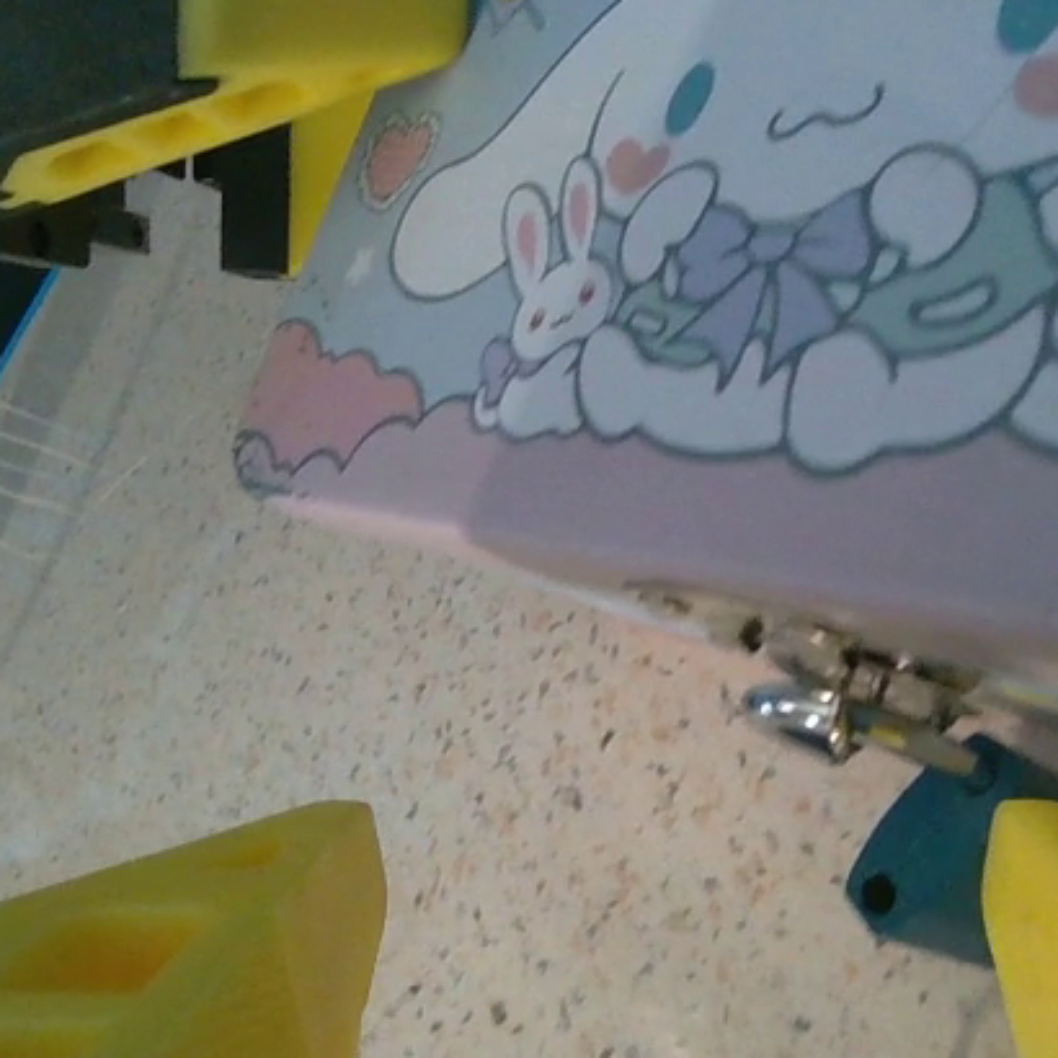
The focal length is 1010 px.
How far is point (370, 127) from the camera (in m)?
0.147
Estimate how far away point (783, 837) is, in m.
0.146
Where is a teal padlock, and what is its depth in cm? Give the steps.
Location: (935, 865)
Edges: (900, 940), (1030, 760)
Span in pixels = √((1030 − 900)² + (940 − 760)²) = 222 px
Real span ≈ 2.4 cm
Distance from the camera = focal length × real span / span in pixels = 1010 × 2.4 / 222 = 10.9 cm
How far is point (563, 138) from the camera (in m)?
0.109
